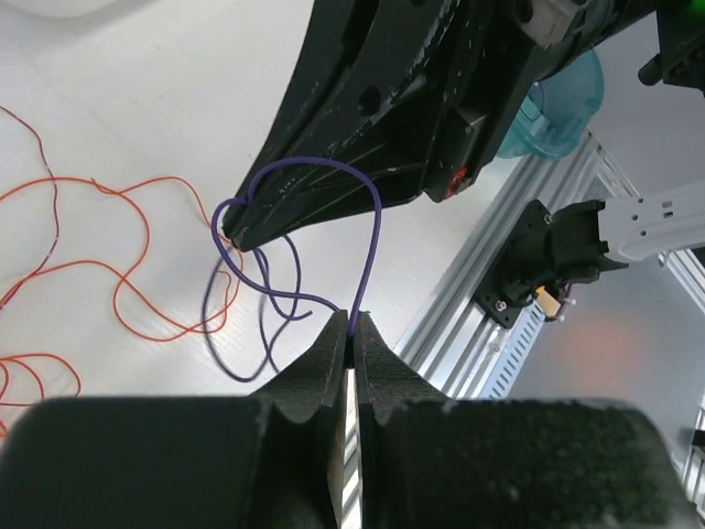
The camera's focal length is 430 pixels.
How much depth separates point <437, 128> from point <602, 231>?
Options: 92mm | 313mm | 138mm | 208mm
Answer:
313mm
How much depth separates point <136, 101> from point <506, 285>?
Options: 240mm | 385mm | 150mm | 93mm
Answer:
150mm
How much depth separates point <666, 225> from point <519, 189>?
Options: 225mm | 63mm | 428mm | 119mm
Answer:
225mm
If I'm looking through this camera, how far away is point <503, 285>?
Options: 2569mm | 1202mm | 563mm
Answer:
563mm
